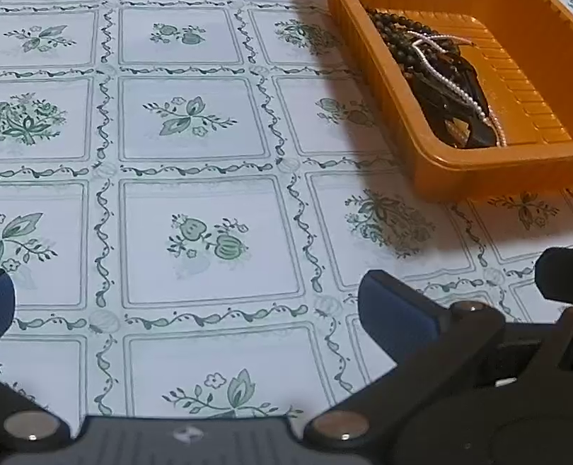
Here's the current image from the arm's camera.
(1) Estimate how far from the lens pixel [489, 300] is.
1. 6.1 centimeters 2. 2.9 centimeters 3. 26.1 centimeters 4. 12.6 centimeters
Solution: 3
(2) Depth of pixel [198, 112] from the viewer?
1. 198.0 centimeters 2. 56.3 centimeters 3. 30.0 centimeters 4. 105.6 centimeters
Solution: 3
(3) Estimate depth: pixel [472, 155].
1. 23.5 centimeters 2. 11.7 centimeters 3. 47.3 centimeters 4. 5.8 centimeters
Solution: 1
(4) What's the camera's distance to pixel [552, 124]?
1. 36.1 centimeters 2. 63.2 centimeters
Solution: 1
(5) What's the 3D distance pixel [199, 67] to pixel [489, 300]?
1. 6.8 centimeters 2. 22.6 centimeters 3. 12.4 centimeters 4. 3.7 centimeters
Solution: 2
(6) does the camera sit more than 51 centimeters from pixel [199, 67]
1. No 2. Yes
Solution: 1
